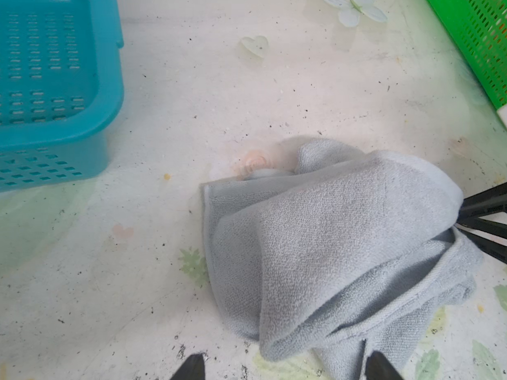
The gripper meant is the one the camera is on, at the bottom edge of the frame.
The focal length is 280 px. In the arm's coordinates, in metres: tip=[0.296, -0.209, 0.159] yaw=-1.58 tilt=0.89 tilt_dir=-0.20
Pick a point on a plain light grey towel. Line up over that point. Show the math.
Plain light grey towel: at (339, 259)
Spot straight below the gripper: (242, 352)
Gap right in the picture ≈ 0.052 m
Gap up in the picture ≈ 0.054 m
Picture right, in the arm's axes = (cos(yaw), sin(yaw)) = (cos(-1.58), sin(-1.58)) = (-0.009, -1.000)
Picture up, in the arm's axes = (-sin(yaw), cos(yaw)) = (1.000, -0.009)
Move = gap right × picture right + gap up × picture up = 0.052 × (-0.009, -1.000) + 0.054 × (1.000, -0.009) = (0.054, -0.052) m
Target = tip + move = (0.296, -0.209) + (0.054, -0.052) = (0.350, -0.261) m
Length of the move = √(0.054² + (-0.052)²) = 0.075 m
Lined up already (within 0.02 m)? 0.075 ≥ 0.02, so no
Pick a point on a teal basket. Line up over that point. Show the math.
Teal basket: at (14, 75)
Spot straight below the gripper: (242, 352)
Gap right in the picture ≈ -0.220 m
Gap up in the picture ≈ 0.218 m
Picture right, in the arm's axes = (cos(yaw), sin(yaw)) = (cos(-1.58), sin(-1.58)) = (-0.009, -1.000)
Picture up, in the arm's axes = (-sin(yaw), cos(yaw)) = (1.000, -0.009)
Move = gap right × picture right + gap up × picture up = -0.220 × (-0.009, -1.000) + 0.218 × (1.000, -0.009) = (0.220, 0.218) m
Target = tip + move = (0.296, -0.209) + (0.220, 0.218) = (0.516, 0.009) m
Length of the move = √(0.220² + 0.218²) = 0.310 m
Lined up already (within 0.02 m)? 0.310 ≥ 0.02, so no
